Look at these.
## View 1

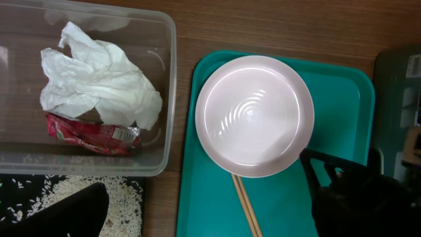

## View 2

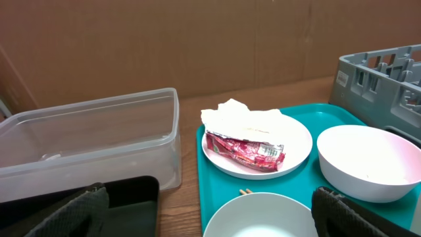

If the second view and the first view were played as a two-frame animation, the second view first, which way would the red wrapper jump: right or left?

left

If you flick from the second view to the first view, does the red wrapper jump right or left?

left

